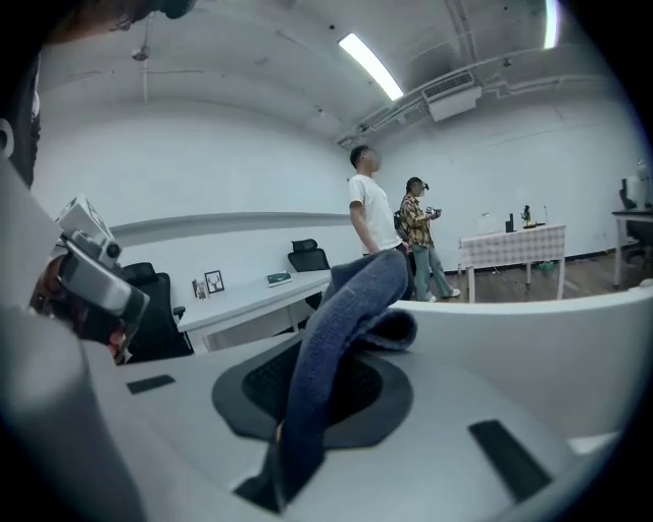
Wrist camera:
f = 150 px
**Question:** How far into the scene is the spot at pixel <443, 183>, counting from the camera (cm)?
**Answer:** 216cm

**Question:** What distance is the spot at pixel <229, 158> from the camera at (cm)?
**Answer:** 135cm

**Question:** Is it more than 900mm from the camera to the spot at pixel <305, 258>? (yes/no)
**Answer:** yes

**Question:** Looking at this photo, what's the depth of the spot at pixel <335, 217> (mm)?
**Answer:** 2497mm

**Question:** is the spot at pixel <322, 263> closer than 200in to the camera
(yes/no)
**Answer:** yes

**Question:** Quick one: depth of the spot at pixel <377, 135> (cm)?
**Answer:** 266cm

